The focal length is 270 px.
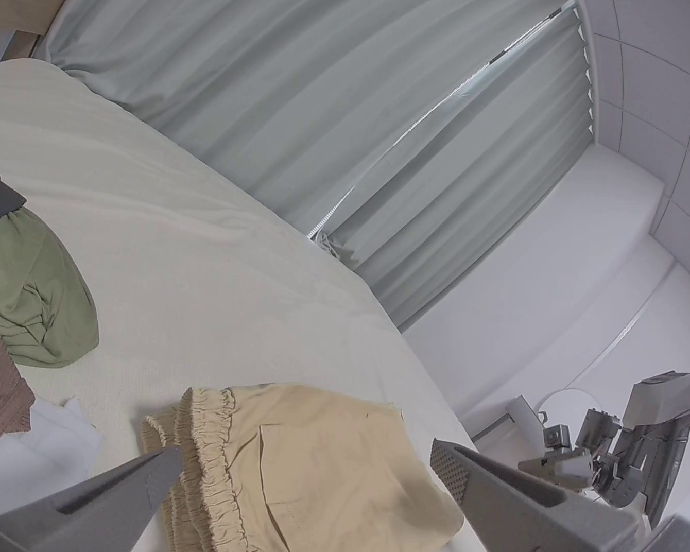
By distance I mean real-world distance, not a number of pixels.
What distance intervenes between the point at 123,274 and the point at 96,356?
117mm

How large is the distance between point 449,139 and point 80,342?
162.6cm

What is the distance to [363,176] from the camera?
1.325m

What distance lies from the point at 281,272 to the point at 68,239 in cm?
47.4

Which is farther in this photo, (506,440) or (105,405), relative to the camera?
(506,440)

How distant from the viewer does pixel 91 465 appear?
3.51 inches

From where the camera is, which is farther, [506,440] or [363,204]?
[506,440]

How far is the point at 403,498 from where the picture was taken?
296mm

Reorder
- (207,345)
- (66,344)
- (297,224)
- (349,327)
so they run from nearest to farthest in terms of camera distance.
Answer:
(66,344) < (207,345) < (349,327) < (297,224)

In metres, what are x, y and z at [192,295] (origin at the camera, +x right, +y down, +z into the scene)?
(-0.198, 0.021, 0.312)

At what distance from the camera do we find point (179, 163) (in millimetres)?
693

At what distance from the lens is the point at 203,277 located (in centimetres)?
36.2

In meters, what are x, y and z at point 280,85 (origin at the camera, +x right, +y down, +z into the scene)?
(-0.222, -0.750, 0.914)

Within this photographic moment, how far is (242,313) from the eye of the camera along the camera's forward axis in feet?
1.226

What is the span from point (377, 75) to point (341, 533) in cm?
139.9

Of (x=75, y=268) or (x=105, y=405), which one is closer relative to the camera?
(x=105, y=405)

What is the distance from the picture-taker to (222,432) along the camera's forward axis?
0.483ft

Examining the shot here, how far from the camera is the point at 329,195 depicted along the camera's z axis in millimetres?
1311

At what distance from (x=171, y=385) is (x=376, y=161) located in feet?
4.353

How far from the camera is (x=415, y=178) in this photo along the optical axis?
142.2 cm

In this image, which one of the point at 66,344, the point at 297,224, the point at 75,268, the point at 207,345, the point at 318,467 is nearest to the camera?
the point at 66,344

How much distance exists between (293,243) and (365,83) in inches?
29.85

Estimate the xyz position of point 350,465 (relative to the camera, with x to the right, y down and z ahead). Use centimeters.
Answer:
(1.3, 21.7, 26.3)
